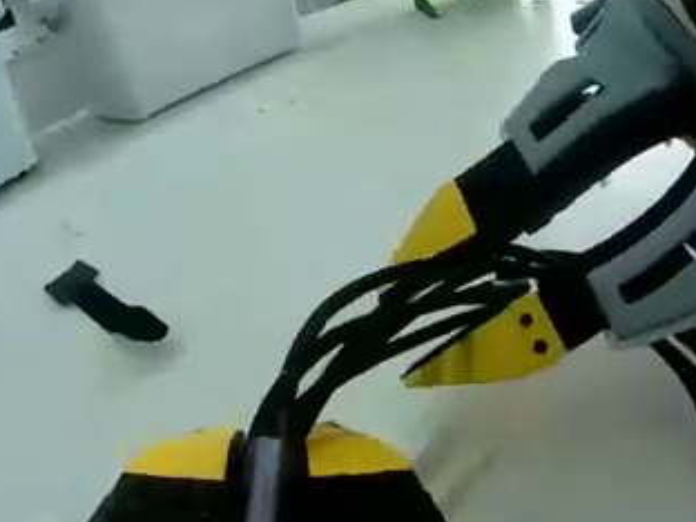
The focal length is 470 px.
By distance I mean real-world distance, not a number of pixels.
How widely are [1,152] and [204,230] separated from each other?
0.412 m

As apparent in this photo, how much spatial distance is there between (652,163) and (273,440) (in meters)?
0.279

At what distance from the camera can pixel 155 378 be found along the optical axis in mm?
201

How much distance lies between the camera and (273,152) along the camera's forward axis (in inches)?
15.22

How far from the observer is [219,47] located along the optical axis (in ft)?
2.051

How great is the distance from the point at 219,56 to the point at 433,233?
1.979 ft

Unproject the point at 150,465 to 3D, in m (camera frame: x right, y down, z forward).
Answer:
(-0.037, 0.041, 0.081)

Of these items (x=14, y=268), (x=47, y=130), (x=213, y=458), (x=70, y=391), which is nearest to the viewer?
(x=213, y=458)

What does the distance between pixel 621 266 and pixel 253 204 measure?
0.255 meters

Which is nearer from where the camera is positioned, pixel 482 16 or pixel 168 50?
pixel 168 50

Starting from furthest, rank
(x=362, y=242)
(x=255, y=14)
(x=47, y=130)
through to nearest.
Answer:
(x=47, y=130) → (x=255, y=14) → (x=362, y=242)

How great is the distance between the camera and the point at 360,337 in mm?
132

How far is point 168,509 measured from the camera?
0.068 m

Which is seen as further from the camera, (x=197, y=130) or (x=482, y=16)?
(x=482, y=16)

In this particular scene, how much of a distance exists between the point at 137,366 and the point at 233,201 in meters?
0.156

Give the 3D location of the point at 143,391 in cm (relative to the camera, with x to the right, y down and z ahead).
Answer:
(-9.0, 6.2, 19.4)

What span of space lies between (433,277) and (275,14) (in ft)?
2.232

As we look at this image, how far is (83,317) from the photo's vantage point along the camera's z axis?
0.248 m

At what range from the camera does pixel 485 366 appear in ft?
0.435

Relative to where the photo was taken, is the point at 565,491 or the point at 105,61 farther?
the point at 105,61

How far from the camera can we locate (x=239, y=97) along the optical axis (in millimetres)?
572

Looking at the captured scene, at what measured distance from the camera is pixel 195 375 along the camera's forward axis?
198 millimetres

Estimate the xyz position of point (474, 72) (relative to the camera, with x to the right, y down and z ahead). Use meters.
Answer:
(0.137, -0.189, 0.449)
